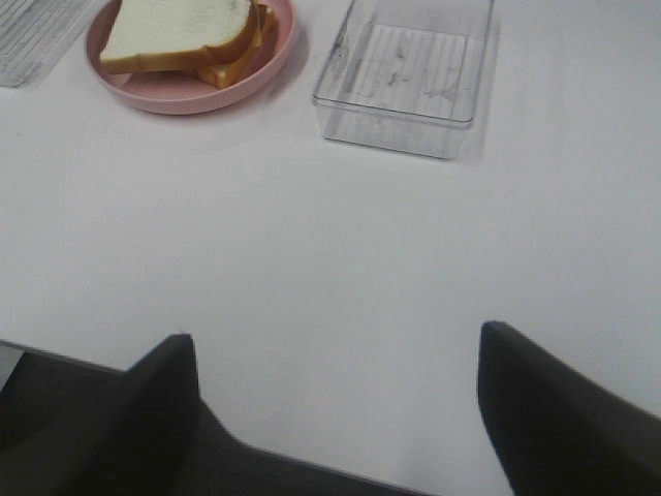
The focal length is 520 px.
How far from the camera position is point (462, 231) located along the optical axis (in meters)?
0.405

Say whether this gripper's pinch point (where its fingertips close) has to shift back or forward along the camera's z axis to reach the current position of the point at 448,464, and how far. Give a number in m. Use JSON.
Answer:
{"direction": "forward", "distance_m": 0.193}

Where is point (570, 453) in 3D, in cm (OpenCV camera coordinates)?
(3.7, 3.5, 8.1)

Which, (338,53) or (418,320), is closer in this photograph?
(418,320)

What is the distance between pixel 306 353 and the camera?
1.159ft

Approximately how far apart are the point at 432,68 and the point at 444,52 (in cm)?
2.9

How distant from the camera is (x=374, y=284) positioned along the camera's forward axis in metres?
0.381

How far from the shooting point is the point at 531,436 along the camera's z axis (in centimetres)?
9.5

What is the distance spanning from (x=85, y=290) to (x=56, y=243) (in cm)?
5.3

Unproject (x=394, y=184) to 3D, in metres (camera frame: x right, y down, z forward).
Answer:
(0.053, -0.037, 0.433)

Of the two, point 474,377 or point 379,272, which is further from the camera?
point 379,272

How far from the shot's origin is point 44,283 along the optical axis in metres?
0.388

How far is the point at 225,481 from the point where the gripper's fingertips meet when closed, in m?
0.234

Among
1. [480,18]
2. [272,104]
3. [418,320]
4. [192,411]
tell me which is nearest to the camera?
[192,411]

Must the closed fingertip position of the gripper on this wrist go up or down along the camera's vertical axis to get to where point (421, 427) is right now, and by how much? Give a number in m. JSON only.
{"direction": "down", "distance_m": 0.093}

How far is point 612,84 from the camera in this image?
1.612 ft

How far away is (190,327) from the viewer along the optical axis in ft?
1.202

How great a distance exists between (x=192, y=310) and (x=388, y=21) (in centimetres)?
36.7

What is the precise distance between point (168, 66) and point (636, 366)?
0.436m

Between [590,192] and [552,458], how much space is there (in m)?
0.383

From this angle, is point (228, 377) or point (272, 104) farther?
point (272, 104)

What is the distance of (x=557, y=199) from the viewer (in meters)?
0.420

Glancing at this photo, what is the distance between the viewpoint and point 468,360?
34.8cm

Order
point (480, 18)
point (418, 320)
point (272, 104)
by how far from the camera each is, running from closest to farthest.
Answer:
point (418, 320) < point (272, 104) < point (480, 18)

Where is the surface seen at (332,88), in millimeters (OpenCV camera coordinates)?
(1, -130, 476)

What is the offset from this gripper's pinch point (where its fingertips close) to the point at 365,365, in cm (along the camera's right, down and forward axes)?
(2.3, 6.0, 22.7)

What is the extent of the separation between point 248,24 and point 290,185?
0.159m
